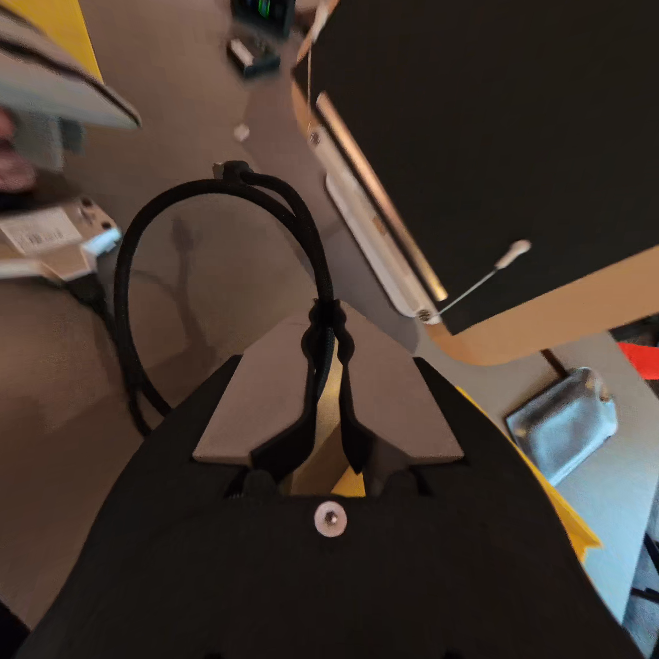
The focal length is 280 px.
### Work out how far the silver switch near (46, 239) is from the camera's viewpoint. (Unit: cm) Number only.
22.5

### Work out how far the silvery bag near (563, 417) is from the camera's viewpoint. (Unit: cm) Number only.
40.6

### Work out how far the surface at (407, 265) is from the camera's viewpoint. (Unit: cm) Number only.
25.8

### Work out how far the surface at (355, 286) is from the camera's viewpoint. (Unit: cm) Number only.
34.4

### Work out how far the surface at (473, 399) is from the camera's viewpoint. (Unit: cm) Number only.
37.3

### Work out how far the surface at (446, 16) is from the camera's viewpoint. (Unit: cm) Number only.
19.4

